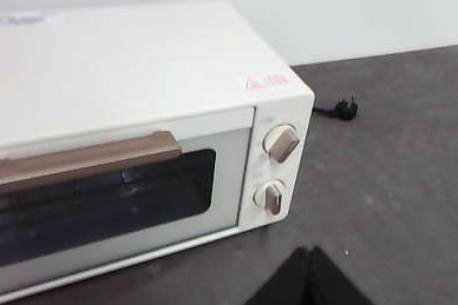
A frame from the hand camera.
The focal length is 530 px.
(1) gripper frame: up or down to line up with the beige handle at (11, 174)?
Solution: down
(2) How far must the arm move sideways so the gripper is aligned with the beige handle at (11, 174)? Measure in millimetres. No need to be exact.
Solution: left 207
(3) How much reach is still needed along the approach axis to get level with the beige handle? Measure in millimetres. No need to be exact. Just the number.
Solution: 241
